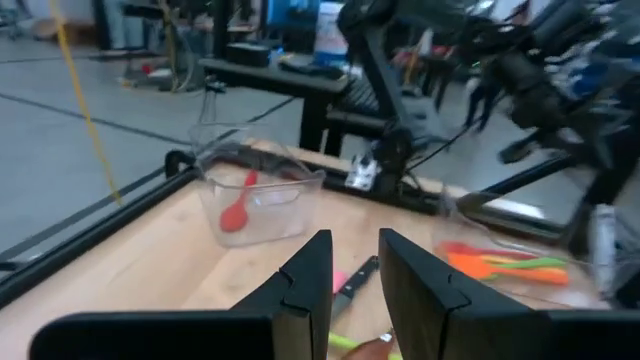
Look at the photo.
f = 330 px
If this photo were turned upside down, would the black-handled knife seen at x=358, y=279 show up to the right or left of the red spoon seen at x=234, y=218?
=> Left
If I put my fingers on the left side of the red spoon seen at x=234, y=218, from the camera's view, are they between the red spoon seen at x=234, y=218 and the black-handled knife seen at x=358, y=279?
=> No
